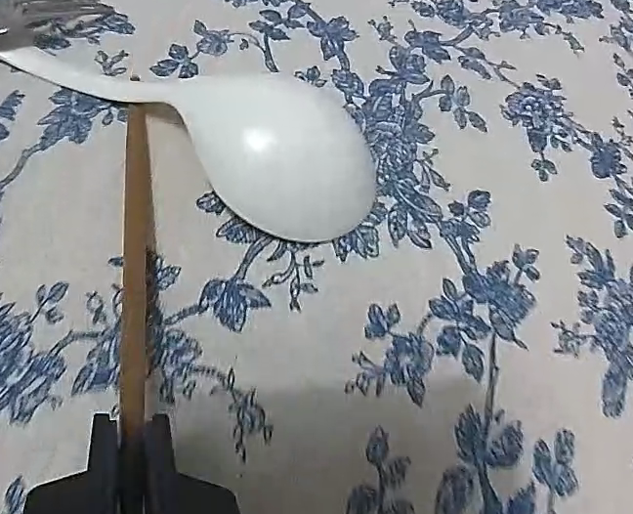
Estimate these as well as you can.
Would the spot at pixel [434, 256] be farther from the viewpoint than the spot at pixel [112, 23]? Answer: no
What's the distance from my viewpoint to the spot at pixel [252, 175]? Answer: 16.9 cm, roughly.
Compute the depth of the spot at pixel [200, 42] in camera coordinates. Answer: Somewhere near 21.5 cm.
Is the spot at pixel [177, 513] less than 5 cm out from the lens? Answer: no
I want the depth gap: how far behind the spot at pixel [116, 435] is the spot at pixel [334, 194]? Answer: Close to 6.5 cm.
